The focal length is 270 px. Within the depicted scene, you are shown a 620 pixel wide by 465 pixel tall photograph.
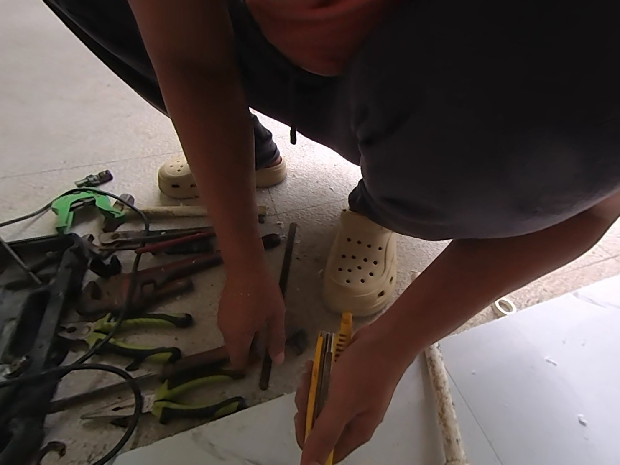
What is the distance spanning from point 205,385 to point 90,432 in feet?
0.448

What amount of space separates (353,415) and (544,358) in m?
0.331

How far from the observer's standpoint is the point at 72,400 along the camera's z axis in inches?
13.67

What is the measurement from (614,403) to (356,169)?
572mm

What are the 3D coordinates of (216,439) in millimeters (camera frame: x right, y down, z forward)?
(-105, 233, 307)

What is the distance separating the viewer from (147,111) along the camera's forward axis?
872 mm

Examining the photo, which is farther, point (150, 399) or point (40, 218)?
point (40, 218)

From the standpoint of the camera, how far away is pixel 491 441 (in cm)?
31.8

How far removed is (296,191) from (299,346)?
13.82 inches

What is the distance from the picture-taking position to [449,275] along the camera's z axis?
280 millimetres

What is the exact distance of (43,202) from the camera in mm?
578

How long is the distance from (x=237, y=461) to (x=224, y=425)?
0.038 m

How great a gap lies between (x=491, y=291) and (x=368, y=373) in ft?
0.477

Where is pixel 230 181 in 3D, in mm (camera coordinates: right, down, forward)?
(-98, -63, 336)

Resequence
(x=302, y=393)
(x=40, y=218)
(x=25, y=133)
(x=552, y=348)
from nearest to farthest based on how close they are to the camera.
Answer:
(x=302, y=393)
(x=552, y=348)
(x=40, y=218)
(x=25, y=133)

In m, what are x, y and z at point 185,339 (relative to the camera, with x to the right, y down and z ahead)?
(-0.187, 0.161, 0.408)

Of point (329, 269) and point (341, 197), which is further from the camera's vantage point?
point (341, 197)

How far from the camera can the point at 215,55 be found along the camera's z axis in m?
0.304

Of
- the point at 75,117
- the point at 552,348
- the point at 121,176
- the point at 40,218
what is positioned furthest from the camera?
the point at 75,117

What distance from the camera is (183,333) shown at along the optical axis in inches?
16.31

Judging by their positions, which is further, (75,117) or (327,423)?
(75,117)

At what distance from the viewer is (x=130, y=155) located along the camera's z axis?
70.4 cm

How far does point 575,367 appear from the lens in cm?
36.4
